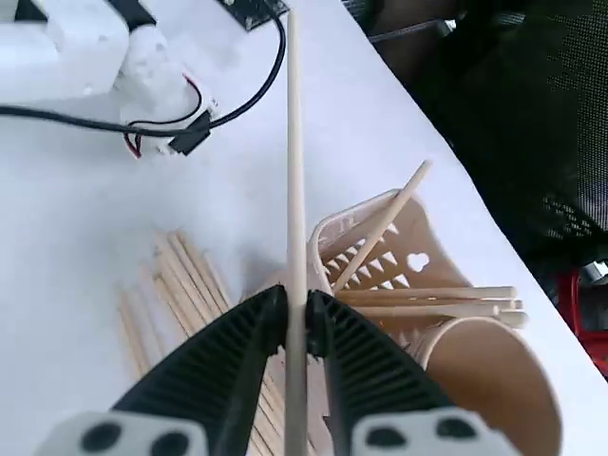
What depth would a depth sensor at the camera report for the surface at [187, 332]? [cm] Roughly is fine. -> 31 cm
Can you tell how far the surface at [522, 212] is from the camera? [cm] Roughly is fine. -> 73 cm
I'd like to know the distance between the surface at [153, 146] and the surface at [35, 245]. [cm] Roughly is fine. -> 11 cm
Which of the surface at [35, 245] and the surface at [153, 146] is at the greater distance from the camera? -> the surface at [153, 146]
For this image, determine the depth of the surface at [62, 318]. [cm] Roughly is fine. -> 29 cm
How far apart are the surface at [62, 318] and the surface at [475, 269] in real space, point to point? [cm] Roughly is fine. -> 37 cm
